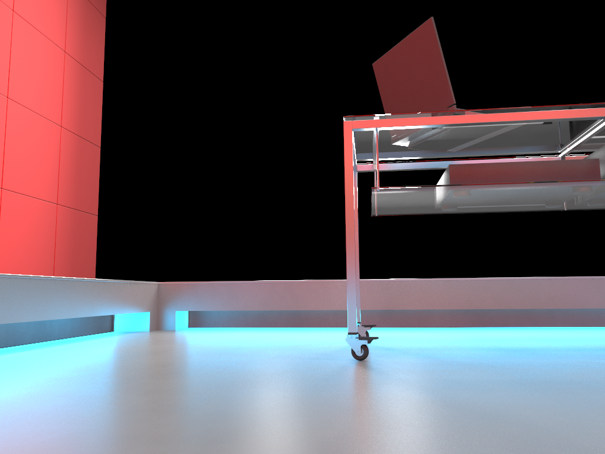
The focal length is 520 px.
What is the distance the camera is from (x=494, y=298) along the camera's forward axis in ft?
8.42

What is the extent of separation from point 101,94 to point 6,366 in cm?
289

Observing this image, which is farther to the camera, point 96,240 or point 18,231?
point 96,240

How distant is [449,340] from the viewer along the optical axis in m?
2.02

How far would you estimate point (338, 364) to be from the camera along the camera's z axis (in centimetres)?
136

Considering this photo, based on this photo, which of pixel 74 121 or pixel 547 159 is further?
pixel 74 121

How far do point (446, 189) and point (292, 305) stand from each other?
1372mm

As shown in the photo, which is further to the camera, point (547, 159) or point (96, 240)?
point (96, 240)

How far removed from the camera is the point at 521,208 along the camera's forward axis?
1869 mm

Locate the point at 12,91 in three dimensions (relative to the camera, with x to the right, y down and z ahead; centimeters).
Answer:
(-159, -74, 288)

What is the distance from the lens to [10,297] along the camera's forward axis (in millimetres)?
1641

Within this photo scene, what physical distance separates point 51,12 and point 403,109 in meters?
2.60

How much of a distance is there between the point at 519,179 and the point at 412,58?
1.62 ft

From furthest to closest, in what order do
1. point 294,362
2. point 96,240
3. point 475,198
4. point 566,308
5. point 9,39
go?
1. point 96,240
2. point 9,39
3. point 566,308
4. point 475,198
5. point 294,362

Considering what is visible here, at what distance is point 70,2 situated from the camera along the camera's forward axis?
3.47m

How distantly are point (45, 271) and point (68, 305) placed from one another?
4.40 ft

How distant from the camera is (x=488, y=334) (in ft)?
7.50

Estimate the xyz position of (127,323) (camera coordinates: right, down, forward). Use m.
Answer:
(-0.90, 0.49, 2.68)

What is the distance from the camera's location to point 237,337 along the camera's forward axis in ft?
7.31

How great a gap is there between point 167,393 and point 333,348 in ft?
2.84

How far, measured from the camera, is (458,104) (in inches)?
138

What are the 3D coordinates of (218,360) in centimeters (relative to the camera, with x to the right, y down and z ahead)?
(-24, 37, 147)

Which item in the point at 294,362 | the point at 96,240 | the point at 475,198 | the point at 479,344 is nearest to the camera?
the point at 294,362
